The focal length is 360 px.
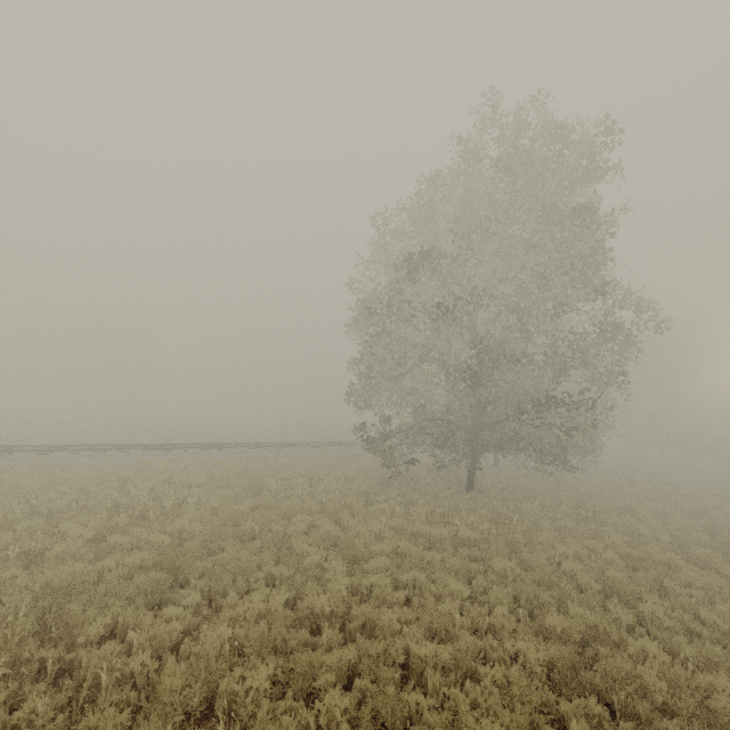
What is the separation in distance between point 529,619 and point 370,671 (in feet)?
12.1

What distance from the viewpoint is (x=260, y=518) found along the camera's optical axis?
37.2ft

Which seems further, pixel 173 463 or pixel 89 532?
pixel 173 463

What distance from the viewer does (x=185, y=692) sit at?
4328 millimetres

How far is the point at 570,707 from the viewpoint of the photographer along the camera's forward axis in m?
4.89

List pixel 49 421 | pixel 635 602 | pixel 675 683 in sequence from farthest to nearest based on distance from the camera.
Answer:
1. pixel 49 421
2. pixel 635 602
3. pixel 675 683

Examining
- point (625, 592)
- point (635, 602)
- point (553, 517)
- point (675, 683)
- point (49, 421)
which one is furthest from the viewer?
point (49, 421)

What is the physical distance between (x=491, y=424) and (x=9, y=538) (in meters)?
17.1

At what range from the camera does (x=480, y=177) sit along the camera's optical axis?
51.5 ft

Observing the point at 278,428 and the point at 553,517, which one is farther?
the point at 278,428

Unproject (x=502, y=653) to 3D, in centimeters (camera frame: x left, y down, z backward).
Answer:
(-232, 485, -615)

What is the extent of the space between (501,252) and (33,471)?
22.3 m

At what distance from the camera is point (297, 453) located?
26453 mm

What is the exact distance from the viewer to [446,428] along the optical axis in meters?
19.8

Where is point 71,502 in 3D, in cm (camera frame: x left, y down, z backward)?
(885, 414, -1099)

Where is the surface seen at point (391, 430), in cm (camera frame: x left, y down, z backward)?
(-141, 345, -1920)

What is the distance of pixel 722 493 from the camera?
79.3ft

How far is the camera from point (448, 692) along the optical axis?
17.1ft

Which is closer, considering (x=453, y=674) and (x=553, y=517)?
(x=453, y=674)

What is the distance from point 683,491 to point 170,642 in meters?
29.4

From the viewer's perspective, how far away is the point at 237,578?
307 inches
